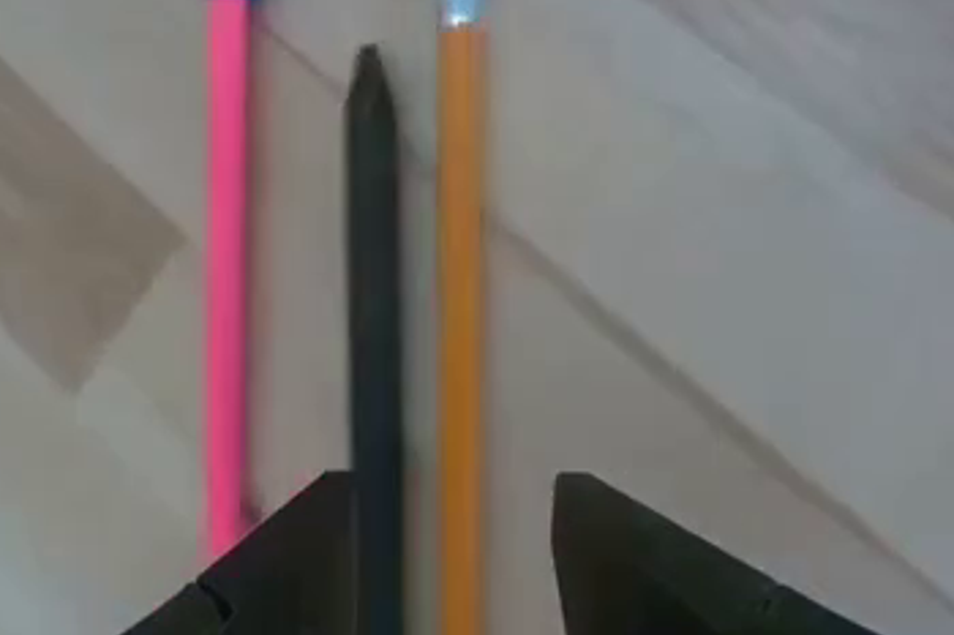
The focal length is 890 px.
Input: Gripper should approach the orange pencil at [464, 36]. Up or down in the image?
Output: up
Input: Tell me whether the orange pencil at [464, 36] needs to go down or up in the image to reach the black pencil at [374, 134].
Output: down
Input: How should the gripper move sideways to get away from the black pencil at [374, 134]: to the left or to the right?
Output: right
